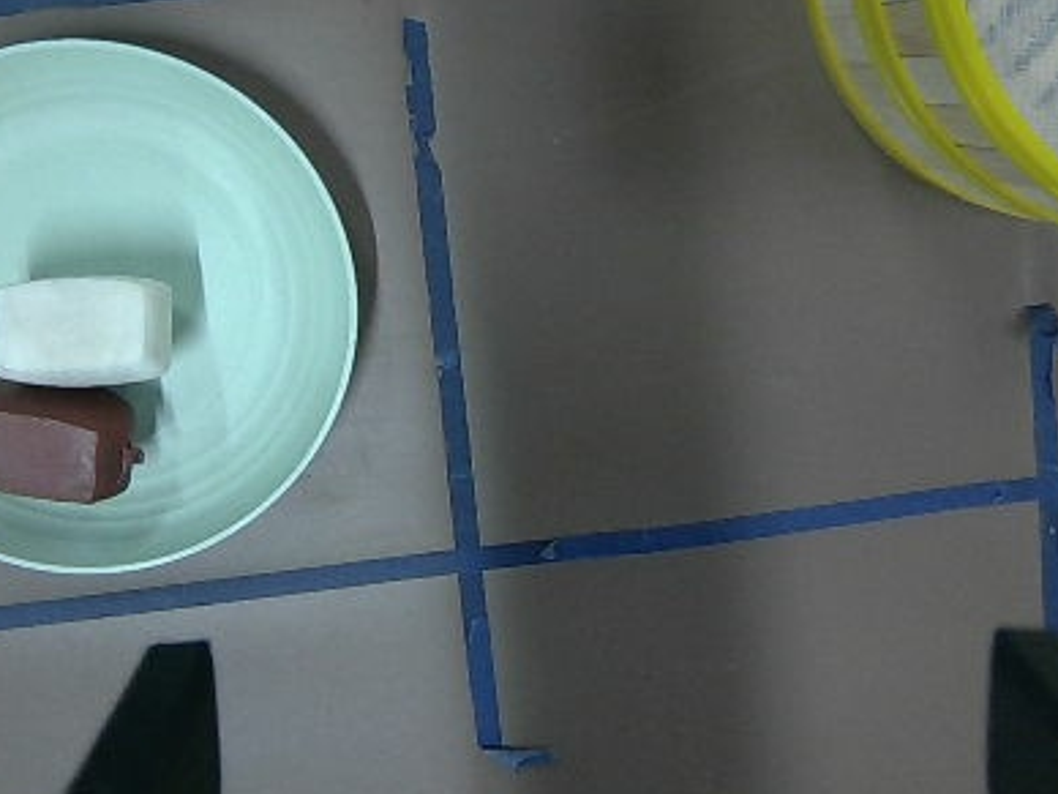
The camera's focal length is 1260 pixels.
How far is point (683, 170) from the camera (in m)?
0.498
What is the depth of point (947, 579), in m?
0.524
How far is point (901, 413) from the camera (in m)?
0.514
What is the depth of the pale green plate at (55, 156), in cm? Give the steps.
Actual size ≈ 19.9 cm
Edges: (83, 42), (83, 571)
Size in pixels = 571 - 42 = 529 px
Depth = focal length · actual size / size in pixels = 1260 · 19.9 / 529 = 47.4 cm
